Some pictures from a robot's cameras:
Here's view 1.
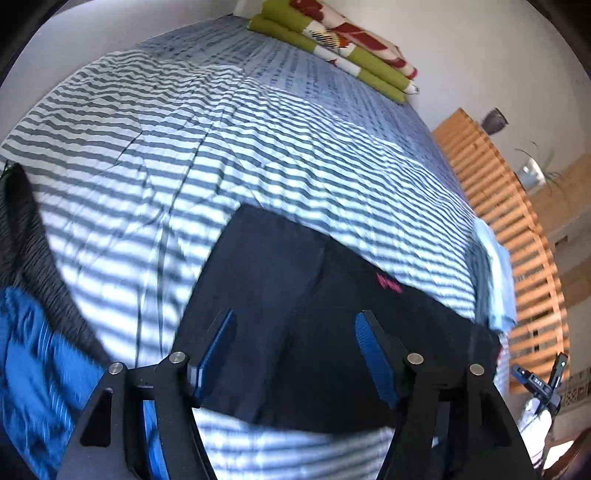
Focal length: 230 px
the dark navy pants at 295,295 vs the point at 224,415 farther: dark navy pants at 295,295
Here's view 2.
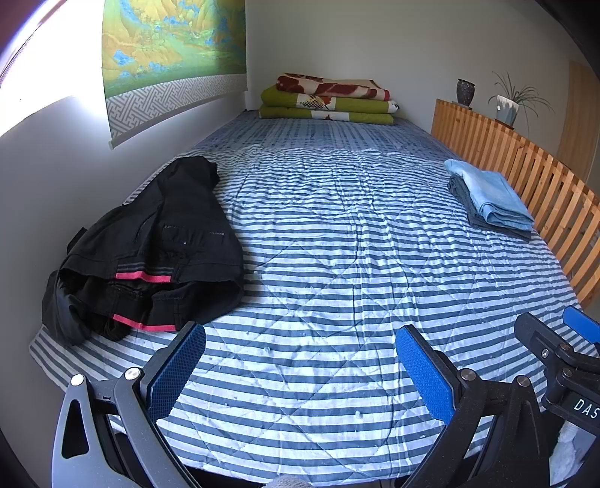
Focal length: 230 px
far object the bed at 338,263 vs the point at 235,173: point at 235,173
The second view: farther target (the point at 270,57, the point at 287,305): point at 270,57
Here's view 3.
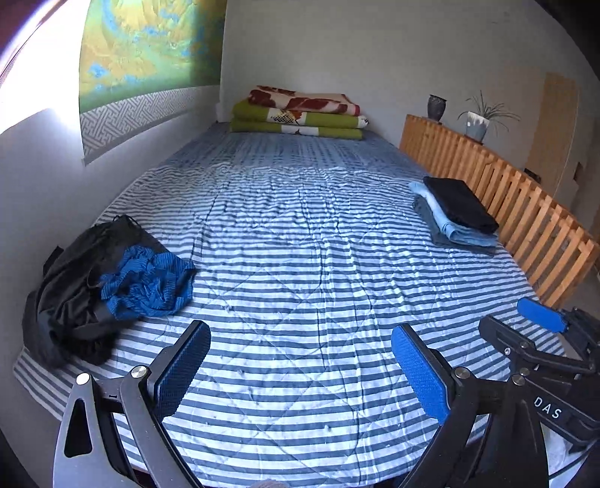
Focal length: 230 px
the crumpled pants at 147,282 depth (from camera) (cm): 37
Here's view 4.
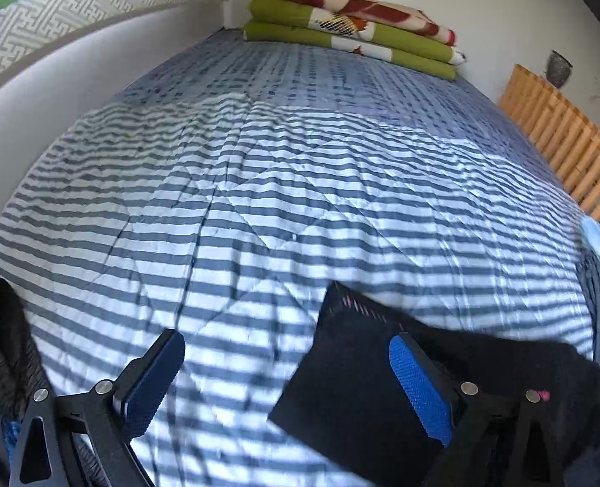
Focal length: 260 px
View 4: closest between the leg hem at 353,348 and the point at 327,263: leg hem at 353,348
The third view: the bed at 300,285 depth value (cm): 45
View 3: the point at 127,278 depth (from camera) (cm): 37
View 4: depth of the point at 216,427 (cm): 15
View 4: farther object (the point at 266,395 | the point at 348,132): point at 348,132
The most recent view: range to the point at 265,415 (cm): 16
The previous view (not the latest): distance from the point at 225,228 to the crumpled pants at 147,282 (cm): 25
